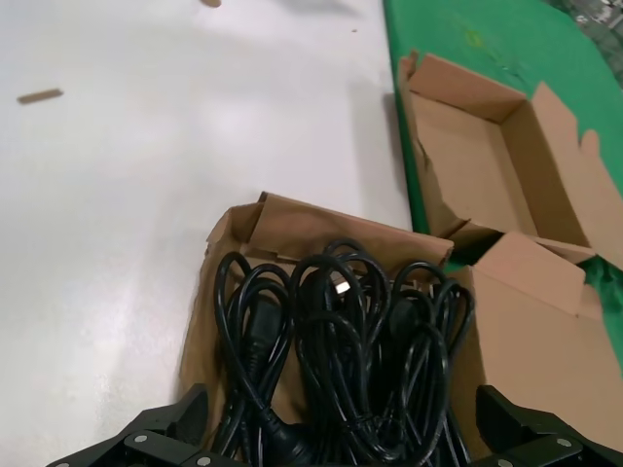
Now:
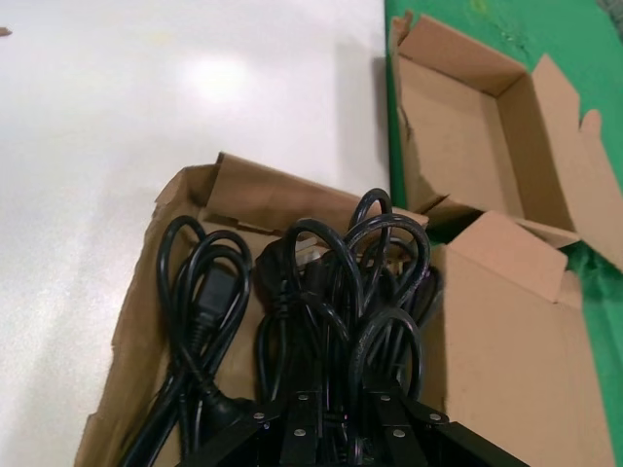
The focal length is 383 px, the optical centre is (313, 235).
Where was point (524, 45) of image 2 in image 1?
[518, 73]
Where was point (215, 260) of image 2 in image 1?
[260, 292]
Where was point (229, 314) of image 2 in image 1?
[277, 343]
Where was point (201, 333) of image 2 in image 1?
[255, 362]
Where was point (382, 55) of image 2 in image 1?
[391, 92]
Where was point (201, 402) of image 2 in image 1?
[260, 428]
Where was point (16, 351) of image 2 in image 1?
[85, 388]
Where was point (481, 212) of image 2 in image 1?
[502, 233]
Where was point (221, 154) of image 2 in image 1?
[264, 193]
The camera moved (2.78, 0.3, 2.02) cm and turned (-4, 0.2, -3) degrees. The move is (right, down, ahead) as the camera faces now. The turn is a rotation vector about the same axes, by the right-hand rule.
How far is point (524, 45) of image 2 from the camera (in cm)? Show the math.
In image 1: (518, 73)
Lens distortion: small
Corrected for the turn = (518, 73) rotated by (4, -0.2, 3) degrees = (532, 52)
Parallax in x = 532 − 524 = 8 px, too small to triangulate
Estimated depth ≈ 63.3 cm
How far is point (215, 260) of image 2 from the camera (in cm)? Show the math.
In image 1: (260, 292)
Lens distortion: small
Corrected for the turn = (260, 292) rotated by (4, -0.2, 3) degrees = (257, 262)
Parallax in x = 257 − 215 = 42 px
Pixels from centre = 257 − 313 = -56 px
Depth = (focal length × move right − pixels from centre × move ahead) / parallax = (383 × 2.78 − (-56) × 2.02) / 42 = (1064.74 − (-113.12)) / 42 = 1177.86 / 42 = 28.0 cm
